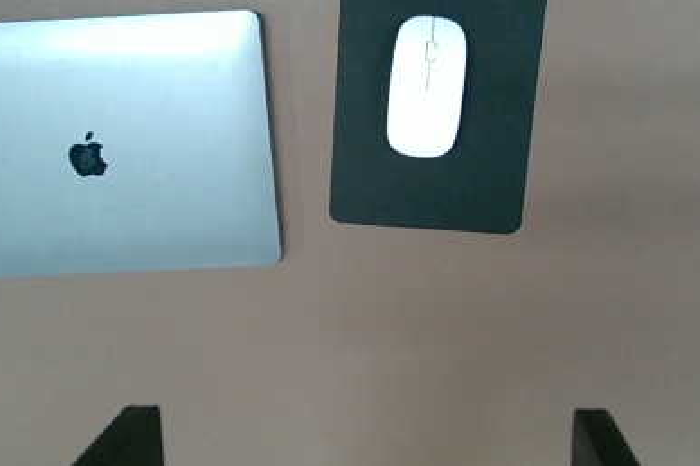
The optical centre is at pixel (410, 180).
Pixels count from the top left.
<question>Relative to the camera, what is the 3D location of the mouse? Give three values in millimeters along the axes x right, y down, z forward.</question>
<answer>(16, -101, 546)</answer>
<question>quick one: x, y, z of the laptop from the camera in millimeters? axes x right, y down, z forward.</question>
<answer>(-256, -29, 572)</answer>
